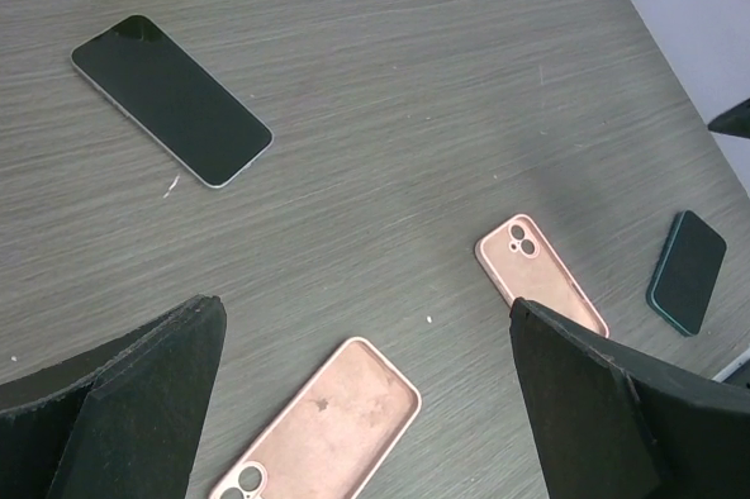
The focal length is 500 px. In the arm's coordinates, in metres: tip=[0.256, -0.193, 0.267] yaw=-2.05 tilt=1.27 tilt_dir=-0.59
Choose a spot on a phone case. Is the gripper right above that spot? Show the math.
Phone case: pixel (321, 450)
Spot straight below the gripper: (256, 391)
Gap right in the image ≈ 0.049 m
Gap up in the image ≈ -0.041 m
Image right, in the arm's axes = (cos(yaw), sin(yaw)) = (cos(-2.05), sin(-2.05)) = (-0.461, -0.887)
Image up, in the arm's axes = (-sin(yaw), cos(yaw)) = (0.887, -0.461)
Move = gap right * image right + gap up * image up = 0.049 * (-0.461, -0.887) + (-0.041) * (0.887, -0.461) = (-0.059, -0.025) m
Goal = tip + move = (0.256, -0.193) + (-0.059, -0.025) = (0.197, -0.218) m
Length of the move = sqrt((-0.059)^2 + (-0.025)^2) = 0.064 m
Lined up (within 0.02 m)? 0.064 >= 0.02, so no
